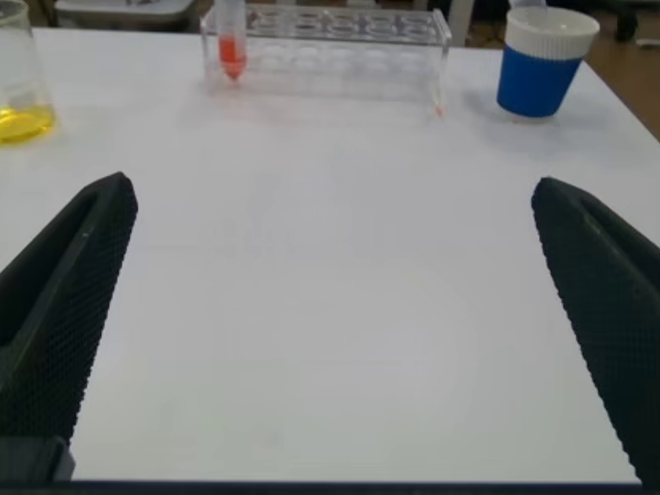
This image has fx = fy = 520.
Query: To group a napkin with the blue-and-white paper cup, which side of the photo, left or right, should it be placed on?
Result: right
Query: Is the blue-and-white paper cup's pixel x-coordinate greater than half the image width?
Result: yes
